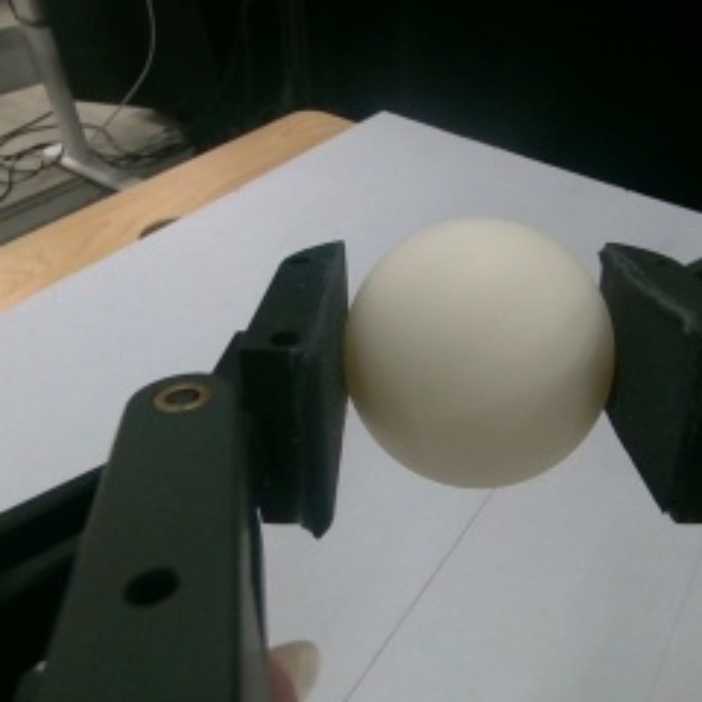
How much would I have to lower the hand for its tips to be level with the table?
7.0 inches
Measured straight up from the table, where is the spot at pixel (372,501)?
0.0 inches
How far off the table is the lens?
9.7 inches
